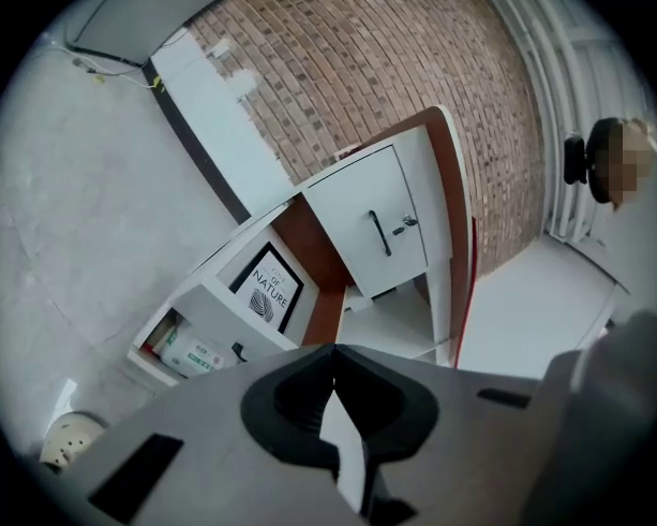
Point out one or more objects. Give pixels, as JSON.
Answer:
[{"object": "white box", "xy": [196, 355]}]

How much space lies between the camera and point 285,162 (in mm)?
712

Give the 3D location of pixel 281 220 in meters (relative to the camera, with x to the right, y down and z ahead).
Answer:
(-0.117, -0.105, 0.385)

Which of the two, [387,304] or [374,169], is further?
[387,304]

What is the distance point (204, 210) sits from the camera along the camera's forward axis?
59.4 cm

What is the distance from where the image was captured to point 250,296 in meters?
0.285

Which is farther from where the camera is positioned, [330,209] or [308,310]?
[308,310]

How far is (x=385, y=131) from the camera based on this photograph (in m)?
0.347

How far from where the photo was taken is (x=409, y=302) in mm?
876

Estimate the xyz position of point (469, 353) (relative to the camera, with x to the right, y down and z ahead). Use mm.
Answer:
(1034, 665, 859)

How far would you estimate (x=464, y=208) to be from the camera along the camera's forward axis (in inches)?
9.68

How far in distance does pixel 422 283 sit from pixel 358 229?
64.4cm

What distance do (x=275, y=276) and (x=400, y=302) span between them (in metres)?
0.812

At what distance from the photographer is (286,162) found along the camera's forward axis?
2.336 ft

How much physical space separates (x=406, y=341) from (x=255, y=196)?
3.459 feet

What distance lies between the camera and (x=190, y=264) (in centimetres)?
44.5

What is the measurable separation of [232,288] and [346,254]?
0.775ft

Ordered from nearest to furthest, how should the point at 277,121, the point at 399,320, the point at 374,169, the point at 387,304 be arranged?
the point at 374,169, the point at 277,121, the point at 399,320, the point at 387,304
